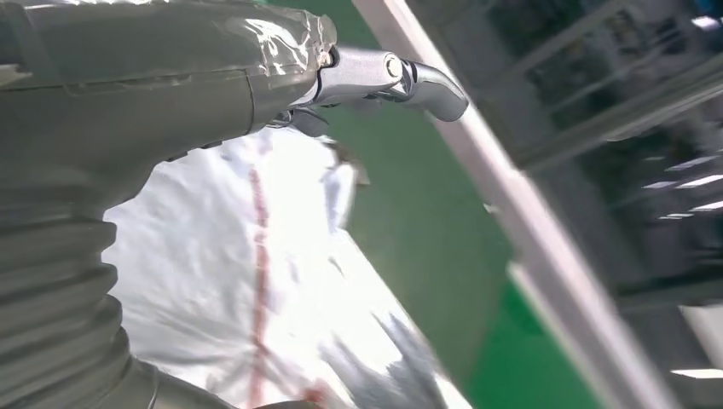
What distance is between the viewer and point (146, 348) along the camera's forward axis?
213mm

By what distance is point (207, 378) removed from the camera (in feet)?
0.74

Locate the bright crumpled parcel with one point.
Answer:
(256, 282)
